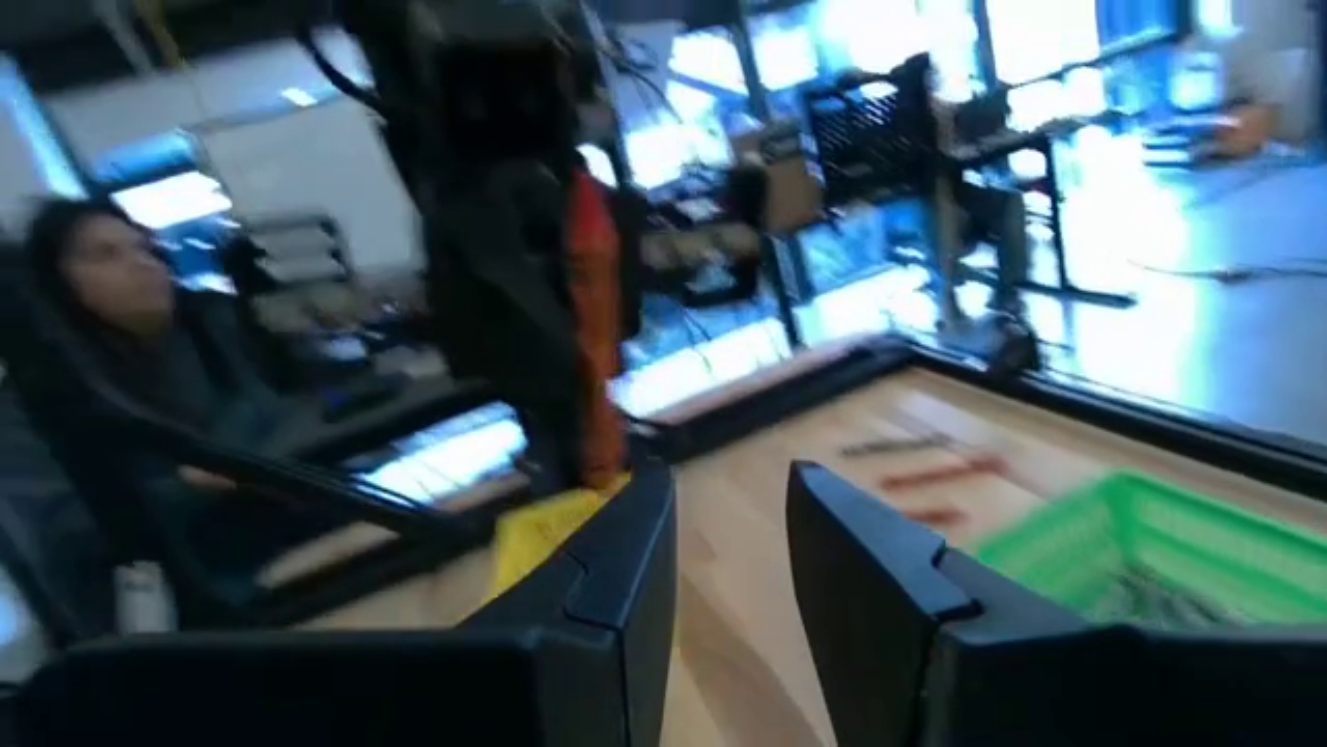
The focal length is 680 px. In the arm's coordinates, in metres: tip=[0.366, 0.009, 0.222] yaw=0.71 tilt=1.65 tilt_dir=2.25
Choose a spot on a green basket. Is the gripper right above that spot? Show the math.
Green basket: pixel (1149, 557)
Spot straight below the gripper: below the image
Offset right in the image ~ 0.192 m
Offset up in the image ~ 0.220 m
Image right, in the arm's axes = (cos(yaw), sin(yaw)) = (cos(0.71), sin(0.71)) = (0.758, 0.652)
Image up, in the arm's axes = (-sin(yaw), cos(yaw)) = (-0.652, 0.758)
Move = offset right * image right + offset up * image up = 0.192 * (0.758, 0.652) + 0.220 * (-0.652, 0.758) = (0.002, 0.292) m
Goal = tip + move = (0.366, 0.009) + (0.002, 0.292) = (0.368, 0.301) m
Distance to move = sqrt(0.002**2 + 0.292**2) = 0.292 m
Lined up (within 0.02 m)? 0.292 >= 0.02, so no
